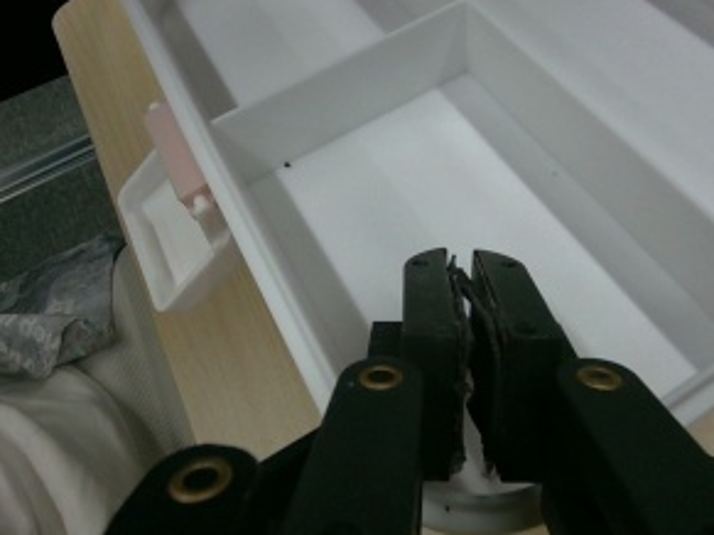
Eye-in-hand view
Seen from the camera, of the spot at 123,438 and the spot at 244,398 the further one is the spot at 123,438.
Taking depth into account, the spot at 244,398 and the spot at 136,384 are 131 millimeters apart.
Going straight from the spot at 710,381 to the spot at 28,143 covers 1472 millimeters.
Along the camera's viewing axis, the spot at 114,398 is 324 millimeters out.
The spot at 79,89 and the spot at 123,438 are 217 millimeters apart.
